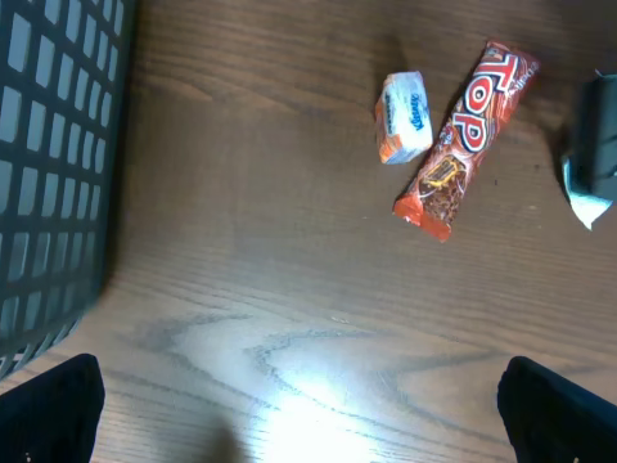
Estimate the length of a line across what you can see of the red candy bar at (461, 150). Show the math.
Actual size ≈ 16.3 cm
Edges: (419, 225), (518, 52)
Apparent size = √((518 - 419)² + (225 - 52)²) = 199 px
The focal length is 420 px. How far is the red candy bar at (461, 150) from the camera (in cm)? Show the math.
Distance = focal length × actual size / apparent size = 420 × 16.3 / 199 = 34.4 cm
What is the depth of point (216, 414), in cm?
36.5
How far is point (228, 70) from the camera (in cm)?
36.8
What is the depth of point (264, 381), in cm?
36.4
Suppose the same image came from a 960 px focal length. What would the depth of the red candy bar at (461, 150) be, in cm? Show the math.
Distance = focal length × actual size / apparent size = 960 × 16.3 / 199 = 78.6 cm
